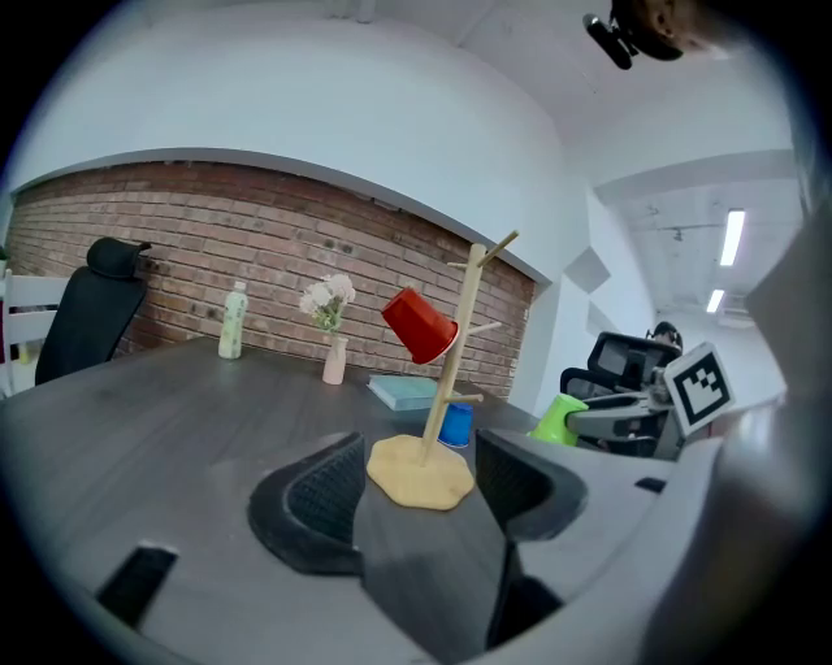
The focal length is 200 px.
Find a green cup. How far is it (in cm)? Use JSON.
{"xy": [550, 430], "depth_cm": 20.6}
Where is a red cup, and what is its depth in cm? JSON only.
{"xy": [429, 333], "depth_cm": 21.4}
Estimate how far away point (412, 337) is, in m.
0.219
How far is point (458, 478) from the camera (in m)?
0.244
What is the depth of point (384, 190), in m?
0.620
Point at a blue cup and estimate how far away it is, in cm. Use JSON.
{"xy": [458, 421], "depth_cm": 36.0}
